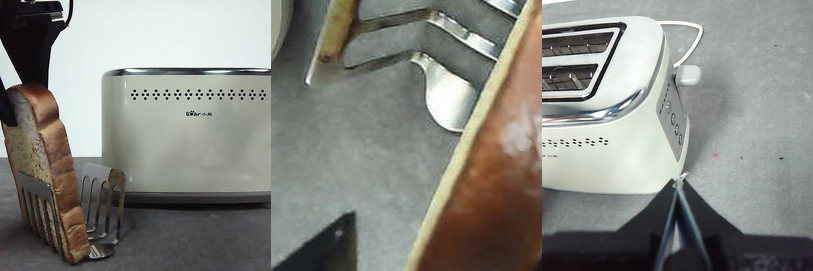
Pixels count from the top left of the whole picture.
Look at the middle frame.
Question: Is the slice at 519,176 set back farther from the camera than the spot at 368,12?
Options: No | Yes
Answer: No

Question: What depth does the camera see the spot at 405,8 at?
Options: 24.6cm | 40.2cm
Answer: 24.6cm

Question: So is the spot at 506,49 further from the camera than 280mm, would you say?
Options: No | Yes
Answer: No

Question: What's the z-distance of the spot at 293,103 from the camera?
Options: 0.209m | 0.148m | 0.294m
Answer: 0.294m

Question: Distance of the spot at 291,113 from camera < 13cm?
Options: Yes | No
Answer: No

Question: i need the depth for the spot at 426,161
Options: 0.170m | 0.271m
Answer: 0.271m

